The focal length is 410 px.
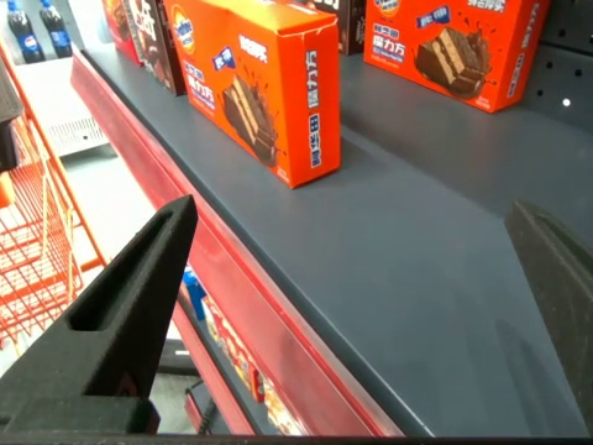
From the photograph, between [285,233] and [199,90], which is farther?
[199,90]

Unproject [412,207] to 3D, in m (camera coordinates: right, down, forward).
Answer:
(0.075, -0.010, 0.256)

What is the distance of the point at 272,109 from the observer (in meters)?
0.26

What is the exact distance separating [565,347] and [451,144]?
10.14 inches

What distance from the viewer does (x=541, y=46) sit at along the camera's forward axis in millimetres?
336

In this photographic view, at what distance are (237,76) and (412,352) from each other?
218 millimetres

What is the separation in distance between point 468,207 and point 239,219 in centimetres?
14.8

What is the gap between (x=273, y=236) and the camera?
0.25 metres

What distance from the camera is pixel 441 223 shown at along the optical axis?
24.2 centimetres

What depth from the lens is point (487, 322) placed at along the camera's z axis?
18.4 cm

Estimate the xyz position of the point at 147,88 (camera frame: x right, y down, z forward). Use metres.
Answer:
(-0.155, -0.141, 0.435)

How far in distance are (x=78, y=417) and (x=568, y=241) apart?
0.10 m

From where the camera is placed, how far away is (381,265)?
220 millimetres

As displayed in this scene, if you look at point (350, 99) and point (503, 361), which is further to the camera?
point (350, 99)

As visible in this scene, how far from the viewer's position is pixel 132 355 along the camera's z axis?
80 millimetres

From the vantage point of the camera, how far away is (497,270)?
0.684ft

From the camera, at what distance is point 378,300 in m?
0.20

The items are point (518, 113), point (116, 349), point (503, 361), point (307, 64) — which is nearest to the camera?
point (116, 349)

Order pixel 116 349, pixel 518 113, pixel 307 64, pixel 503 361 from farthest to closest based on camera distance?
pixel 518 113
pixel 307 64
pixel 503 361
pixel 116 349

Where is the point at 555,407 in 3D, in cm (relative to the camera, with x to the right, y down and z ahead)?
(10.2, 7.3, 15.1)

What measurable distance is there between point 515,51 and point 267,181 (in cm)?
24.5

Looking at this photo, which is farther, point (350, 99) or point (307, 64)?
point (350, 99)

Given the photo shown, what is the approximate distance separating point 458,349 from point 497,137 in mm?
215
